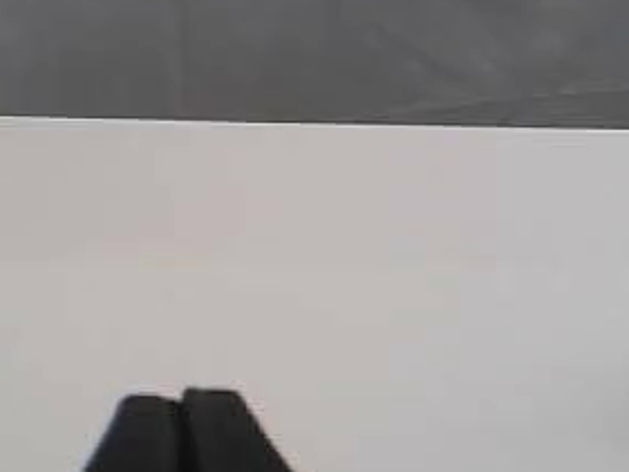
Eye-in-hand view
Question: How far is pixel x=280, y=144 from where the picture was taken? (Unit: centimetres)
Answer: Roughly 65.4cm from the viewpoint.

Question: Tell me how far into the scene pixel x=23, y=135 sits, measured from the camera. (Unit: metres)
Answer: It's about 0.651m away.

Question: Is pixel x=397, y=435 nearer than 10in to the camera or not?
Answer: no

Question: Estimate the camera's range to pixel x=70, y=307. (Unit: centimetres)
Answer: I'd estimate 48.8cm.

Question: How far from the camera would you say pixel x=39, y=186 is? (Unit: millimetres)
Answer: 593mm, roughly.

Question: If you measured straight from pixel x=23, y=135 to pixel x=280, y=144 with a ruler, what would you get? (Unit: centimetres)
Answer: roughly 15.6cm

